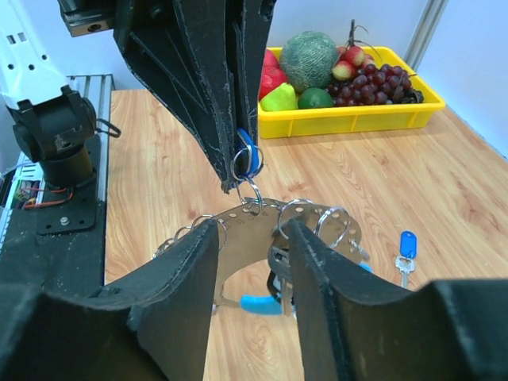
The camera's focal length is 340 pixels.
Viewing the camera frame through a mirror by mistake, on which side of the gripper would the blue segment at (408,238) seem to be, right or left?
=> left
To tow the key at (404,262) toward the nearer side edge of the picture, do you pull it right?
=> yes
